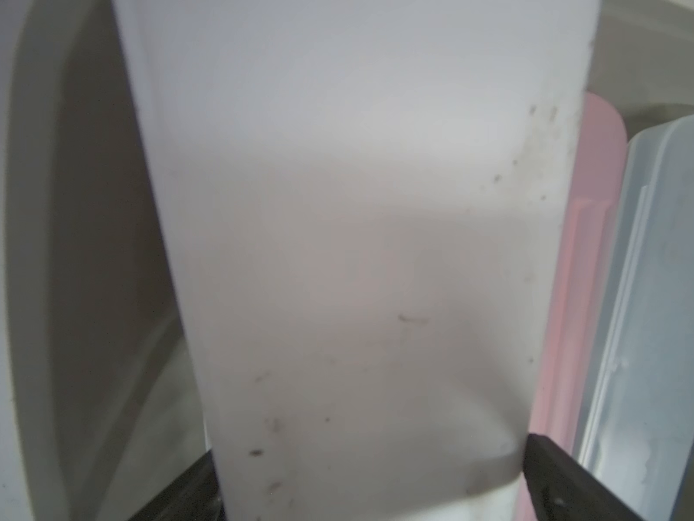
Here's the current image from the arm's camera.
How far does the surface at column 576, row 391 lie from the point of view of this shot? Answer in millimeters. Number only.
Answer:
149
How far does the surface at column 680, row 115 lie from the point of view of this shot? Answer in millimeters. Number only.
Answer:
134
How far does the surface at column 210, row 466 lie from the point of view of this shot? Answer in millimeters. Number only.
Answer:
75
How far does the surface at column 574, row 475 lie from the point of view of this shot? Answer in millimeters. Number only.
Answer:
67
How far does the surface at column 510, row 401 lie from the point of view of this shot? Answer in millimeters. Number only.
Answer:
70
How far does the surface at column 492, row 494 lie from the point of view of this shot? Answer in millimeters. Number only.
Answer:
76
